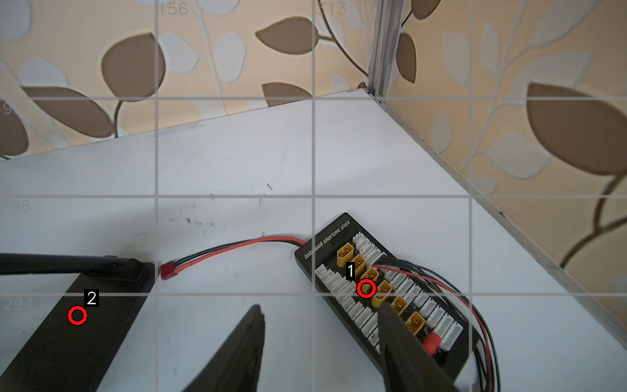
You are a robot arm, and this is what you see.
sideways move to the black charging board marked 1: right 3.7 cm
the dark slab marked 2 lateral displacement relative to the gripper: left 20.7 cm
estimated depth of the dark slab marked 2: 18.8 cm
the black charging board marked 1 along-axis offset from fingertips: 6.3 cm
